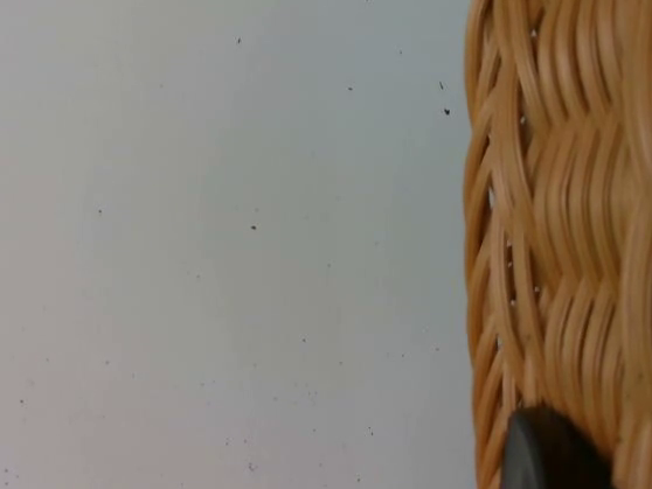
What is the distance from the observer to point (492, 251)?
12.3 cm

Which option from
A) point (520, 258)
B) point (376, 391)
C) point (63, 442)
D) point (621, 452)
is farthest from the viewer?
point (376, 391)

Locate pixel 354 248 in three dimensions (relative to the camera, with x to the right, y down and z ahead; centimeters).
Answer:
(1.1, 0.1, 26.6)

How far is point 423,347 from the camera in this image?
0.28 metres

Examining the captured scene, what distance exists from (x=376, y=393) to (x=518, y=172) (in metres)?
0.17

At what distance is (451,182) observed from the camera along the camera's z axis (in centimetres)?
28.6

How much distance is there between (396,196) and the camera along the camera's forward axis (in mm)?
275

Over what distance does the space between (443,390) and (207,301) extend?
101mm

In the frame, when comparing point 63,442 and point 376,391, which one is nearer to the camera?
point 63,442

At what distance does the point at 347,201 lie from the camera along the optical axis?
0.871ft

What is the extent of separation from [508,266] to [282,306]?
0.461ft

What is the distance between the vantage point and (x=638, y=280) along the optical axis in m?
0.09

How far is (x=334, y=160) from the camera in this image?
26.4cm

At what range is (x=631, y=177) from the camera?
0.09 m

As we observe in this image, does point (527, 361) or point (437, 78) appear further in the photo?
point (437, 78)

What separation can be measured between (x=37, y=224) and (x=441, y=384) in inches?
6.18

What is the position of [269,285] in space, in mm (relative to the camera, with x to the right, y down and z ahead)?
(-20, 14, 250)

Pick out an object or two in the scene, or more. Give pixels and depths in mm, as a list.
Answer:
- woven wall (575, 228): 101 mm
